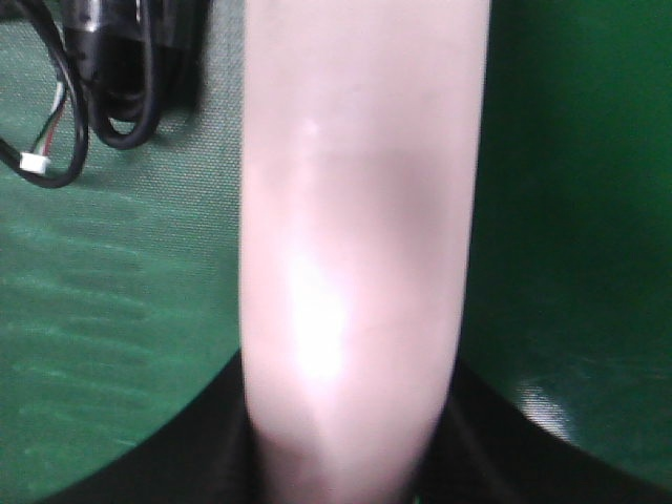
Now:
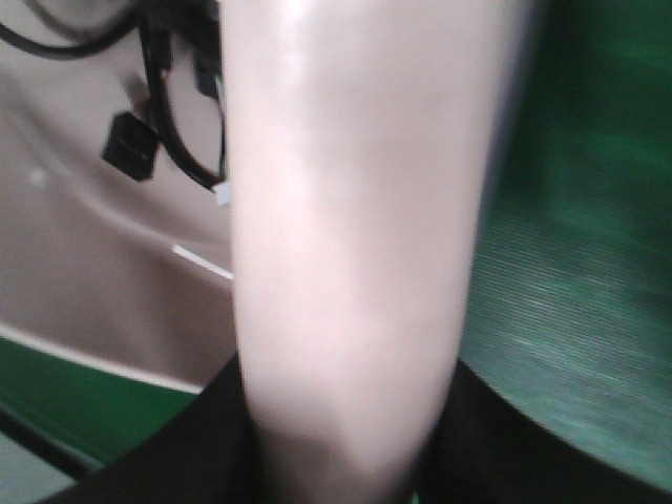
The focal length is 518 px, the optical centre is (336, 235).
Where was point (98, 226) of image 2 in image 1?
out of view
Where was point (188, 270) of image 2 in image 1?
out of view
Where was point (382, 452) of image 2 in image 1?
on the gripper
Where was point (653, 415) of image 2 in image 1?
[150, 275]
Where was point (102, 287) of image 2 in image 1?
out of view
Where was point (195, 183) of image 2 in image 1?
out of view
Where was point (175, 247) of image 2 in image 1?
out of view
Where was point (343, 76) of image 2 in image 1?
moved
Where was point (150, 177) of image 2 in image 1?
out of view
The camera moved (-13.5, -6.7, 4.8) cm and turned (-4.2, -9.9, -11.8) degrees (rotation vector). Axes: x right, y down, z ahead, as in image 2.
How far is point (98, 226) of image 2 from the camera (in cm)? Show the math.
Match in image 1: out of view, so can't triangulate
Depth ≈ 24.4 cm
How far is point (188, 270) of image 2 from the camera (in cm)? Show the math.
Match in image 1: out of view, so can't triangulate
Depth ≈ 23.8 cm
